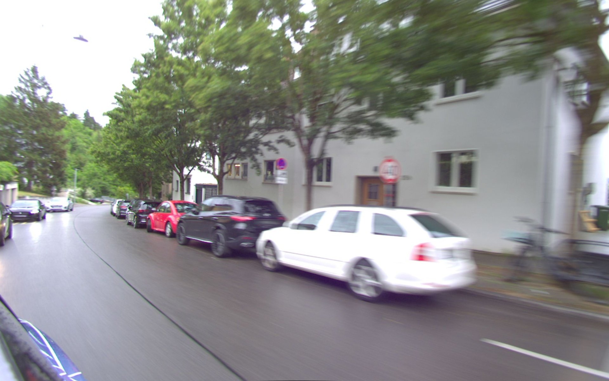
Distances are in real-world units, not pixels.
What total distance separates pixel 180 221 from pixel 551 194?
36.4ft

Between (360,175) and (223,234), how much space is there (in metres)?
6.93

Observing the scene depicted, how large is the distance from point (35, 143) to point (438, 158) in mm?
61171

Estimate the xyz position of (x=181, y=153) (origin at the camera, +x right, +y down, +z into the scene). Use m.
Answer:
(-7.54, -2.25, 20.16)

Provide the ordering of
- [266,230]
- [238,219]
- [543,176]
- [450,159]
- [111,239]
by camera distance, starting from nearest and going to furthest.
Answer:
[266,230] < [238,219] < [543,176] < [111,239] < [450,159]

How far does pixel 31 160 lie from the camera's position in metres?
49.3

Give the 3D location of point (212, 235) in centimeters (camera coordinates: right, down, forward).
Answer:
(-238, 122, 869)

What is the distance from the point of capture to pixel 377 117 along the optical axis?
7918mm

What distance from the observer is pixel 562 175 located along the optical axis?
953cm

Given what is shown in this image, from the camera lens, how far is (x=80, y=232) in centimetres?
1314

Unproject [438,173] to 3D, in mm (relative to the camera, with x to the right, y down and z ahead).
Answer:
(4699, -509, 10712)

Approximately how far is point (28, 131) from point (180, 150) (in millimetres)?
46163

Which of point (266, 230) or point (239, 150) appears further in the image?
point (239, 150)

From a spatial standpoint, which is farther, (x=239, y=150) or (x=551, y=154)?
(x=239, y=150)

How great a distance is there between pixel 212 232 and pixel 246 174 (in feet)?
40.1

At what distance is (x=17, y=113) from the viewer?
1905 inches

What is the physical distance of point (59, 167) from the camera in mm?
53806

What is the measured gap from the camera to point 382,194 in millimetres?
12774

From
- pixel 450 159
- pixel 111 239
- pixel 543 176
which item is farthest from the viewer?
pixel 450 159

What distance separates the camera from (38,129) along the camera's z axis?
53303 millimetres

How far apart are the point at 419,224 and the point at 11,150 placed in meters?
64.7

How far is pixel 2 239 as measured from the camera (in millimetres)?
10226

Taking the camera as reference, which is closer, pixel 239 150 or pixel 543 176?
pixel 543 176
